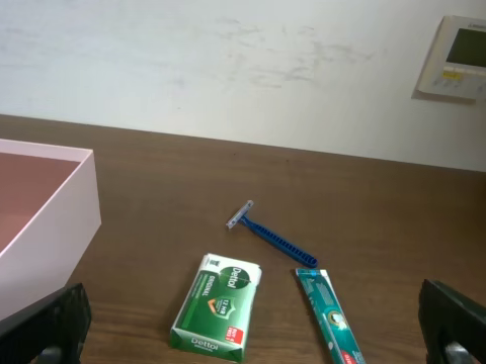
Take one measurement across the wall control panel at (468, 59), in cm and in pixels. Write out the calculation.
True span ≈ 12.7 cm
Endpoints: (463, 97), (474, 20)
Span in the image = √((474 − 463)² + (97 − 20)²) = 78 px
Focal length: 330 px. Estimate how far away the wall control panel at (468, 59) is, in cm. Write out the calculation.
Depth = focal length × true span / span in the image = 330 × 12.7 / 78 = 53.7 cm
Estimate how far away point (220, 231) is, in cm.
39.3
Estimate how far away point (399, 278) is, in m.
0.364
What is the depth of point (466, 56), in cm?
55.7
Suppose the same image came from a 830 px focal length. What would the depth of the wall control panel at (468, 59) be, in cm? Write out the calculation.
Depth = focal length × true span / span in the image = 830 × 12.7 / 78 = 135.1 cm
